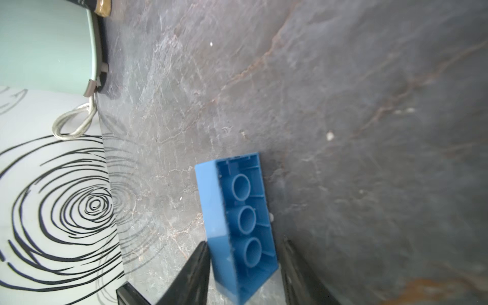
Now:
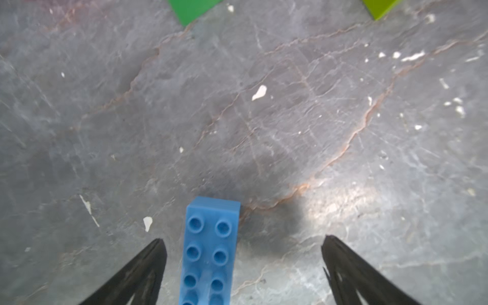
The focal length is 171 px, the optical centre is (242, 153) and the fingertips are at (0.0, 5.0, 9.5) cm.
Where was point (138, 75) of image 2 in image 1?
[284, 25]
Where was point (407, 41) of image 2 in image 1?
out of view
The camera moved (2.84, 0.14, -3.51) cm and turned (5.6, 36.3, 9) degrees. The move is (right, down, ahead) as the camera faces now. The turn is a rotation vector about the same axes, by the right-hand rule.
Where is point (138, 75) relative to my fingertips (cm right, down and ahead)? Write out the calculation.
Same point in image 1: (284, 25)
Lens distortion: small
Corrected for the turn = (284, 25) rotated by (-5.6, -36.3, -9) degrees = (152, 44)
Shift in y = 44 - 75 = -31 px
Pixels from centre = 44 - 153 = -109 px
Depth = (focal length * move down - pixels from centre * move ahead) / shift = (171 * 0.14 - (-109) * (-3.51)) / (-31) = (23.94 - 382.59) / (-31) = -358.65 / (-31) = 11.6 cm
Right of the camera ~ -7.1 cm
Down from the camera ~ -5.0 cm
Offset = (right, down, depth) - fingertips = (-7.1, -5.0, 11.6) - (0.0, 5.0, 9.5) = (-7.1, -10.0, 2.1) cm
Would the fingertips close on that exact spot? no
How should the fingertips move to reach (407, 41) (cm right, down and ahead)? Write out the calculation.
Same point in image 1: out of view, so can't triangulate
Depth by eye ~ 10.7 cm
Right of the camera ~ 10.4 cm
Down from the camera ~ -6.6 cm
Offset = (right, down, depth) - fingertips = (10.4, -6.6, 10.7) - (0.0, 5.0, 9.5) = (10.4, -11.6, 1.2) cm
Would the fingertips close on that exact spot? no
